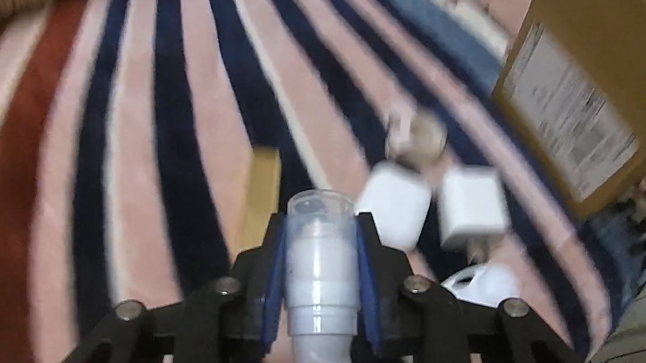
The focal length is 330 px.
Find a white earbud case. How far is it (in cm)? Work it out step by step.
Pixel: (393, 211)
Edges: (362, 191), (424, 220)
Span in the image = √((424 − 362)² + (220 − 191)²) = 68 px
Physical span ≈ 4.2 cm
Depth = focal length × physical span / span in the image = 330 × 4.2 / 68 = 20.4 cm
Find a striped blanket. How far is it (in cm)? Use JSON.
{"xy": [149, 117], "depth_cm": 23.3}
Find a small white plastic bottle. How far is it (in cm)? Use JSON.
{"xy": [320, 279], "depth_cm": 9.1}
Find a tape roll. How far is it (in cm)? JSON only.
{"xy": [422, 138], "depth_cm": 23.4}
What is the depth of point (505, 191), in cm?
22.1
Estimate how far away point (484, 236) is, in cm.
17.8
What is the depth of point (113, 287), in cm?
14.6
